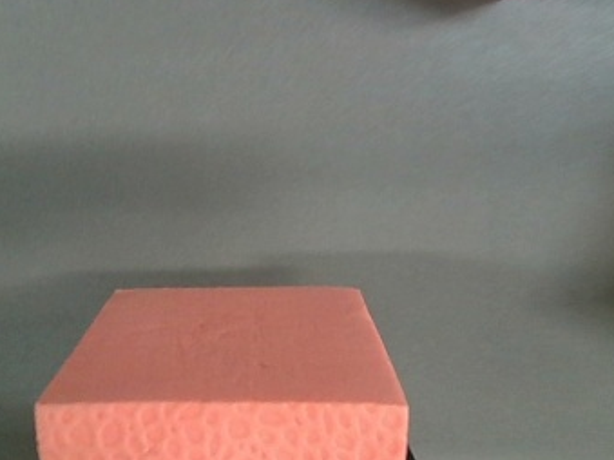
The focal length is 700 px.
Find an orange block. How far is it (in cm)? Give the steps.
Location: (225, 426)
Edges: (38, 450), (406, 450)
Size in the image = 406 - 38 = 368 px
Actual size ≈ 6.1 cm
Distance = focal length · actual size / size in the image = 700 · 6.1 / 368 = 11.6 cm
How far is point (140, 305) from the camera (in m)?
0.163
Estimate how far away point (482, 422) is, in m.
0.230
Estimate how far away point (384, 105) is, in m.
0.215
